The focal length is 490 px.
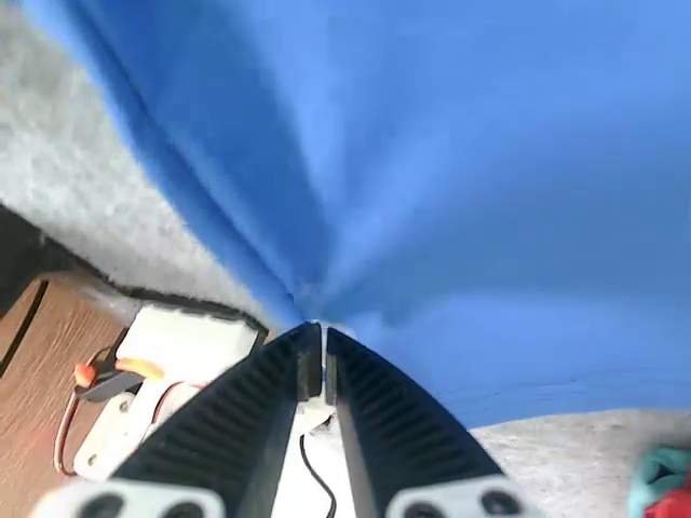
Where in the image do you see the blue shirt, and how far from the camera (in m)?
(432, 162), 0.105 m

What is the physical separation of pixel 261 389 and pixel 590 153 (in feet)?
0.268

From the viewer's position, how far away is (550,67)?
83mm

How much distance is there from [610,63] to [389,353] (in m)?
0.122

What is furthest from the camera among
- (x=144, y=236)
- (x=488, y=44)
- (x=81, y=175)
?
(x=144, y=236)

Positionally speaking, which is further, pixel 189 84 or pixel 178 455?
pixel 189 84

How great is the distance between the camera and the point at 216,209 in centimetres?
13.8

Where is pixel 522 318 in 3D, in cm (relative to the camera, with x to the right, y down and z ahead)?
(4.8, 1.7, 14.2)

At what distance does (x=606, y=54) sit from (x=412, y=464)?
75mm

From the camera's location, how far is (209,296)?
7.85 inches

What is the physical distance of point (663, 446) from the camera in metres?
0.192

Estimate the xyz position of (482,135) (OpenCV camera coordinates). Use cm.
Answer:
(2.5, -2.5, 9.7)

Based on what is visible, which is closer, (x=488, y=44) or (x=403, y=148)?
(x=488, y=44)

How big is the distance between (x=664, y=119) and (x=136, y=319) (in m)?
0.210

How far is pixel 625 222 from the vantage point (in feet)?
0.345

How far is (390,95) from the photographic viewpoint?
0.095 m

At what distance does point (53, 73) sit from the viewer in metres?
0.123

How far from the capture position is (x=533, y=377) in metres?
0.167
